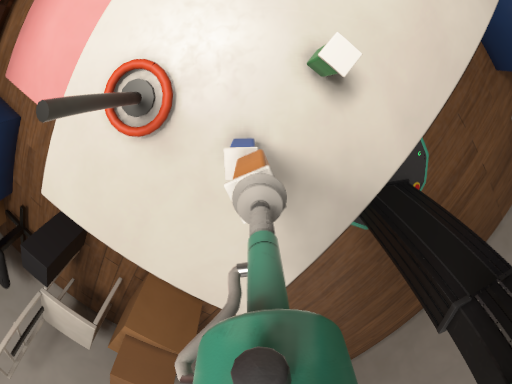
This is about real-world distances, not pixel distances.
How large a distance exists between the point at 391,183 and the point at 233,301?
1.029 metres

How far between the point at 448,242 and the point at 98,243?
1.868m

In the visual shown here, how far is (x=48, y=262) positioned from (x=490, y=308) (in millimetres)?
1754

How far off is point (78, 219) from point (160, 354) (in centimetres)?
104.6

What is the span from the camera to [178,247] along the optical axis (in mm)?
467

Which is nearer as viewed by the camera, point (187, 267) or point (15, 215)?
point (187, 267)

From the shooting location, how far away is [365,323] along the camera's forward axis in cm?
173.7

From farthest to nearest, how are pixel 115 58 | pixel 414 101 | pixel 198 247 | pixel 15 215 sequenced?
pixel 15 215, pixel 198 247, pixel 414 101, pixel 115 58

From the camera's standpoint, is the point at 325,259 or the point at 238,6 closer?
the point at 238,6

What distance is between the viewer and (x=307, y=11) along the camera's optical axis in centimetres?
29.4

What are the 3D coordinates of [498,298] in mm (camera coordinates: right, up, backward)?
(566, -249, -289)

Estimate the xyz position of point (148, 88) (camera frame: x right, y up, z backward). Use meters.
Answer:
(-0.179, 0.172, -0.333)

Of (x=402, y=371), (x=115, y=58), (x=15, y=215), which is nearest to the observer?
(x=115, y=58)

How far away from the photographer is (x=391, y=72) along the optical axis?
0.331 m

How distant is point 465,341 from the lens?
0.284 m

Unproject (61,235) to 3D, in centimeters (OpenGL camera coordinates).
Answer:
(-117.7, -26.3, -105.1)

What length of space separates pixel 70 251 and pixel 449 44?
1903 millimetres

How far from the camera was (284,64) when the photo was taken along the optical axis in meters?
0.332

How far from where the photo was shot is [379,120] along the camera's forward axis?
1.204 ft

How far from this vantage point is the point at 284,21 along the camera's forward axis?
0.302 m

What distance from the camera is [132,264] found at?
1.405 m

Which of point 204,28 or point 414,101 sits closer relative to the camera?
point 204,28

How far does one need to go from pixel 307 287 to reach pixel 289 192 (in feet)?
4.238
